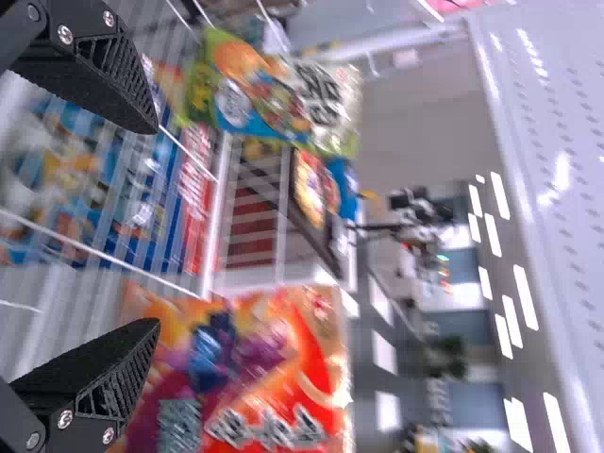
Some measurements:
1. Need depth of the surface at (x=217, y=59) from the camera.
The surface at (x=217, y=59) lies at roughly 44.8 centimeters from the camera.
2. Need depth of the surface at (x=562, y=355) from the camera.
The surface at (x=562, y=355) lies at roughly 28.6 centimeters from the camera.
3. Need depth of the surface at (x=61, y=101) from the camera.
The surface at (x=61, y=101) lies at roughly 45.2 centimeters from the camera.
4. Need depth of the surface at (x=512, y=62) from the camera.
The surface at (x=512, y=62) lies at roughly 40.8 centimeters from the camera.
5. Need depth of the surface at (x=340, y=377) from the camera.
The surface at (x=340, y=377) lies at roughly 31.1 centimeters from the camera.
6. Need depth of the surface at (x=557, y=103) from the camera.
The surface at (x=557, y=103) lies at roughly 37.1 centimeters from the camera.
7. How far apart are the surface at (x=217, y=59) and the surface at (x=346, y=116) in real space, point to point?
The real-world distance between the surface at (x=217, y=59) and the surface at (x=346, y=116) is approximately 17.3 centimeters.
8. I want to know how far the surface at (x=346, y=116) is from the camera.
The surface at (x=346, y=116) appears at a camera distance of 47.8 centimeters.
